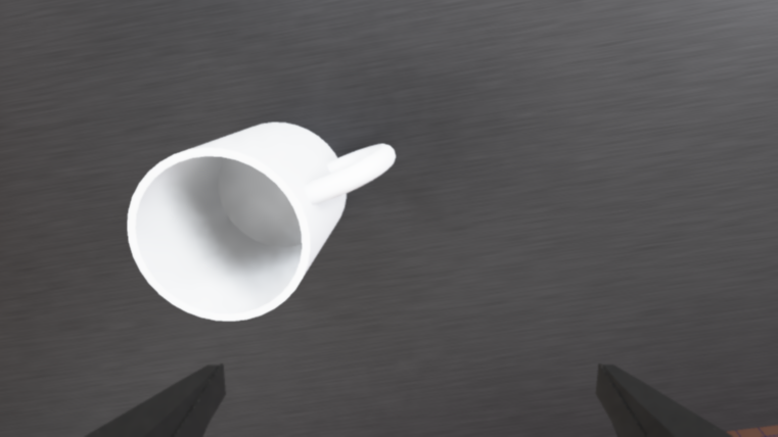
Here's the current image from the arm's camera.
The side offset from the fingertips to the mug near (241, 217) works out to 9.7 centimetres left.
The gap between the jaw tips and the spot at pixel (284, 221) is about 17.2 centimetres.
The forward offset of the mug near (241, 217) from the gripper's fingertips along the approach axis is 15.7 centimetres.
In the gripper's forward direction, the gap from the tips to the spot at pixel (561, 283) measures 15.4 centimetres.
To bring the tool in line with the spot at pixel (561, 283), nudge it right.
